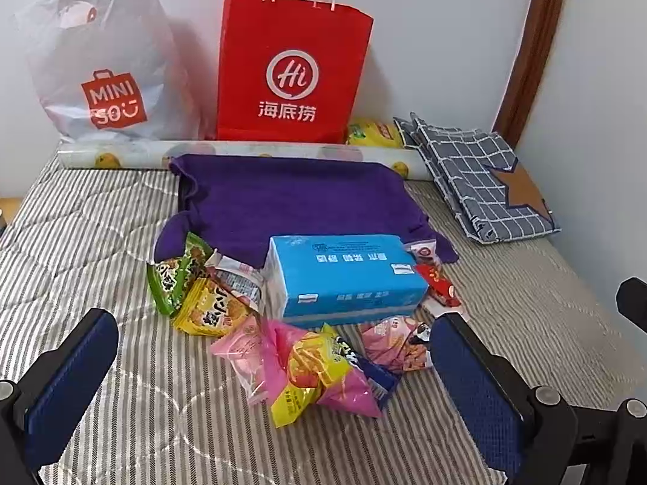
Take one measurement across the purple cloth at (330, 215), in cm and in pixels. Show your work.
Physical size ≈ 34.4 cm
Endpoints: (179, 209), (427, 219)
Size in pixels = √((427 − 179)² + (219 − 209)²) = 248 px
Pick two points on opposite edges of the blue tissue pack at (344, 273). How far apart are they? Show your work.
Physical size ≈ 9.4 cm
Endpoints: (344, 235), (344, 323)
Size in pixels = 323 − 235 = 88 px
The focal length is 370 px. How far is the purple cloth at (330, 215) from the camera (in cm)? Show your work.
Distance = focal length × physical size ÷ size in pixels = 370 × 34.4 ÷ 248 = 51.3 cm
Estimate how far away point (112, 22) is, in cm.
42.1
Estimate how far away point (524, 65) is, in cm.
69.5
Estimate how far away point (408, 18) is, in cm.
64.2
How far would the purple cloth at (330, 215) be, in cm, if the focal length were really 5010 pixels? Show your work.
Distance = focal length × physical size ÷ size in pixels = 5010 × 34.4 ÷ 248 = 694.9 cm
